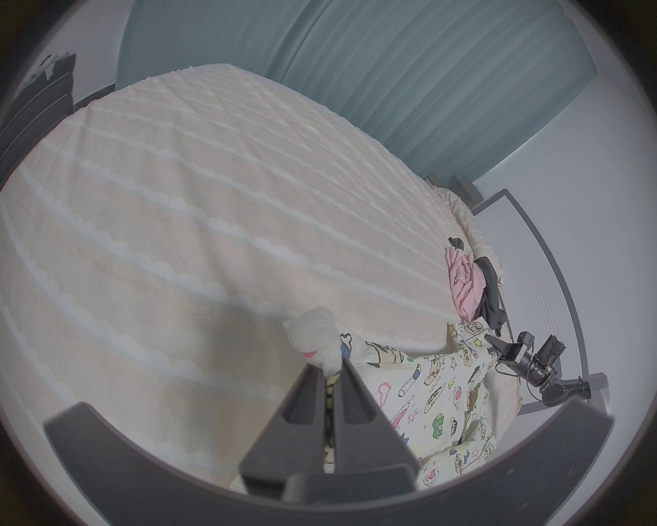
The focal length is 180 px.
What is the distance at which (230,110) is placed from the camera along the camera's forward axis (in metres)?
0.313

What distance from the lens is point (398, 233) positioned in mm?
417

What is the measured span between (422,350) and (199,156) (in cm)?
49.0

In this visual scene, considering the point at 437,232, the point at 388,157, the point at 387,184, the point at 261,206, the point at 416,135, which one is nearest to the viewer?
the point at 261,206

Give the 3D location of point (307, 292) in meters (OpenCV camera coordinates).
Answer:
(-0.024, 0.036, 0.213)

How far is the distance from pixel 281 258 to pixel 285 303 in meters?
0.056

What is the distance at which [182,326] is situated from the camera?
0.126 metres

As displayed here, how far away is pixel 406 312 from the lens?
0.971ft

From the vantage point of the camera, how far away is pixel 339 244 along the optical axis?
283 millimetres

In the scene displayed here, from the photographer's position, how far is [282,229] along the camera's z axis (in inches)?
9.29

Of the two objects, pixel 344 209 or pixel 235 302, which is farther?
pixel 344 209

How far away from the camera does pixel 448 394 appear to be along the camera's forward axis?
7.73 inches

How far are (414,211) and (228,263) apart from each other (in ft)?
1.966

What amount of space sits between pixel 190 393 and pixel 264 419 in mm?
68

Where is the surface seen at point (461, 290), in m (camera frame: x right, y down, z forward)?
(0.382, 0.080, 0.430)

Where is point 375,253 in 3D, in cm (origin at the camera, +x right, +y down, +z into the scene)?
(8.9, -1.8, 32.6)

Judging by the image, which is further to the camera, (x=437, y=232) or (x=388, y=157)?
(x=388, y=157)

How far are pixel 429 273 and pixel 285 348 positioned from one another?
396 millimetres

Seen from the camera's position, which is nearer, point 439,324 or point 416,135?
point 439,324

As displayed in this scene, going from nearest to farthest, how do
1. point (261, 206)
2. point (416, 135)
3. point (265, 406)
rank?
point (265, 406)
point (261, 206)
point (416, 135)

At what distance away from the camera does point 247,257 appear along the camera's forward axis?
19.1cm

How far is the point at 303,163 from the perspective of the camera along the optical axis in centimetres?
34.4

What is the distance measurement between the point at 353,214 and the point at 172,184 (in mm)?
307
